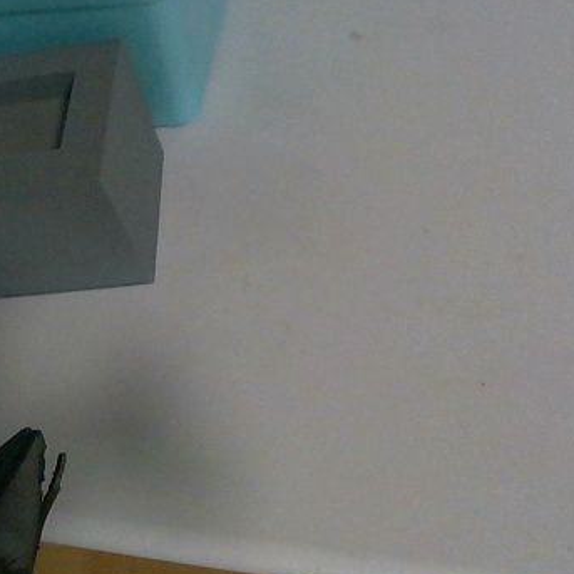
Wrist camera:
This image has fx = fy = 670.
Given the gripper's current pointing direction, how far ahead of the fingertips is the box at (34, 184)? Roughly is fine.
about 18 cm
Would you say the box at (34, 184) is left or right of the gripper?
left
